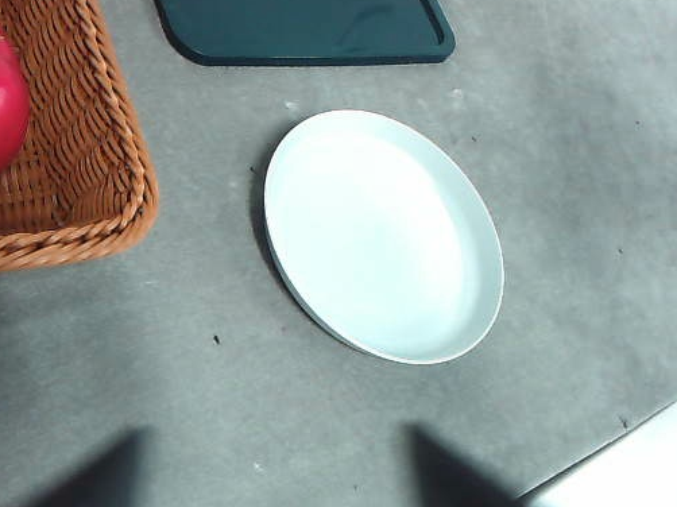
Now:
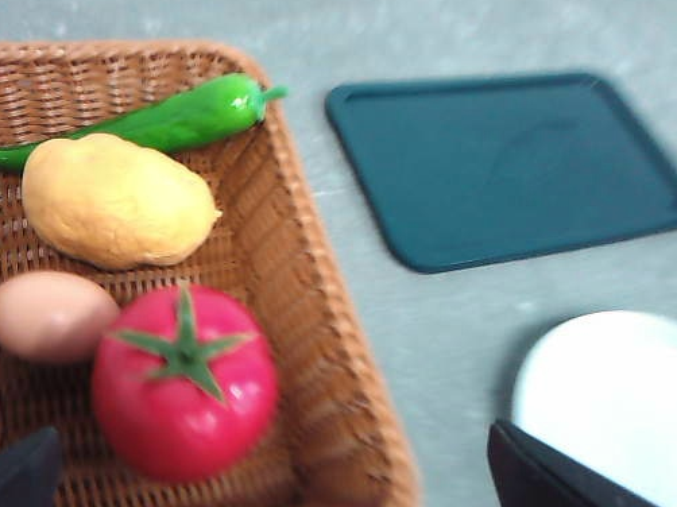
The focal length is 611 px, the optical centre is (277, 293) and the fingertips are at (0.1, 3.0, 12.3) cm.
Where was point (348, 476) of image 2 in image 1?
[99, 195]
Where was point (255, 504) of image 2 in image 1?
[15, 229]
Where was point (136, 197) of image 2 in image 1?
out of view
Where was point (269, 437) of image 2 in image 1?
[32, 176]
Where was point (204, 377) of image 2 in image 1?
out of view
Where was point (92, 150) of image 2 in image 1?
out of view
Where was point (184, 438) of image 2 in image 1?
out of view
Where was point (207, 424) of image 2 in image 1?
out of view
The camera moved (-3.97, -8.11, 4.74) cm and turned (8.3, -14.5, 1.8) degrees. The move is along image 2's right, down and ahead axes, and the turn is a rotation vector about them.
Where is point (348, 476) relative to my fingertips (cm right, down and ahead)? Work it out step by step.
Match in image 1: (99, 195)
Lens distortion: small
With the camera's turn undone = (99, 195) rotated by (-8.3, 14.5, -1.8) degrees = (258, 290)
Parallax in y = 290 - 476 = -186 px
Pixels from centre = 290 - 293 = -3 px
Depth = (focal length · move down - pixels from centre · move ahead) / parallax = (611 · (-8.11) - (-3) · 4.74) / (-186) = (-4955.21 - (-14.22)) / (-186) = -4940.99 / (-186) = 26.6 cm
Right of the camera = (x - centre x) · depth / focal length = (348 - 277) · 26.6 / 611 = 3.1 cm
Down from the camera = (y - centre y) · depth / focal length = (476 - 293) · 26.6 / 611 = 8.0 cm
Offset = (right, down, depth) - fingertips = (3.1, 8.0, 26.6) - (0.1, 3.0, 12.3) = (3.0, 5.0, 14.3) cm
Would the fingertips close on that exact spot? no
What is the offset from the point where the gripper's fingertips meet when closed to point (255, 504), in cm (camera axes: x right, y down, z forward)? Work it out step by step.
Match in image 1: (15, 229)
Lens distortion: small
With the camera's turn undone = (15, 229) rotated by (-8.3, 14.5, -1.8) degrees = (184, 325)
Parallax in y = 325 - 504 = -179 px
Pixels from centre = 325 - 293 = 32 px
Depth = (focal length · move down - pixels from centre · move ahead) / parallax = (611 · (-8.11) - 32 · 4.74) / (-179) = (-4955.21 - 151.68) / (-179) = -5106.89 / (-179) = 28.5 cm
Right of the camera = (x - centre x) · depth / focal length = (255 - 277) · 28.5 / 611 = -1.0 cm
Down from the camera = (y - centre y) · depth / focal length = (504 - 293) · 28.5 / 611 = 9.8 cm
Offset = (right, down, depth) - fingertips = (-1.0, 9.8, 28.5) - (0.1, 3.0, 12.3) = (-1.1, 6.8, 16.2) cm
Would the fingertips close on that exact spot? no
